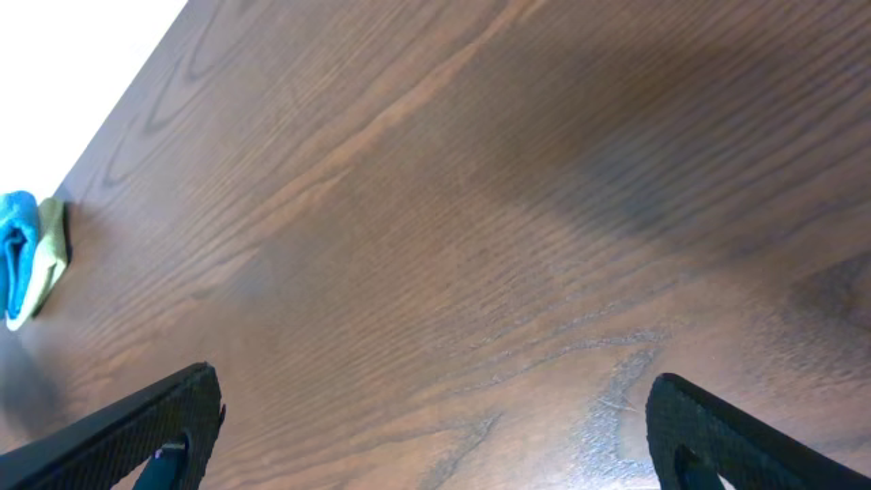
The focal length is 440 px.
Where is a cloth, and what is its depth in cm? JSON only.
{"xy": [49, 256], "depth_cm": 55.6}
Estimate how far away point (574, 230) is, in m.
0.211
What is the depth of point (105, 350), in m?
0.478
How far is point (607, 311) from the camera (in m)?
0.198
